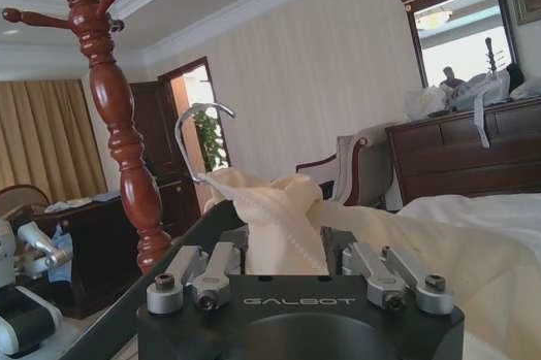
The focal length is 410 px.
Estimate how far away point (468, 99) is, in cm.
283.6
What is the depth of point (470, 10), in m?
3.05
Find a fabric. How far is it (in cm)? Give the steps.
Pixel: (21, 131)
Opposite edges: (21, 81), (24, 183)
Span in pixels = √((24 - 21)² + (183 - 81)²) = 102 px
Physical span ≈ 119.7 cm
Distance = focal length · physical span / span in pixels = 410 · 119.7 / 102 = 481.1 cm
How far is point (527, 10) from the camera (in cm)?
286.5
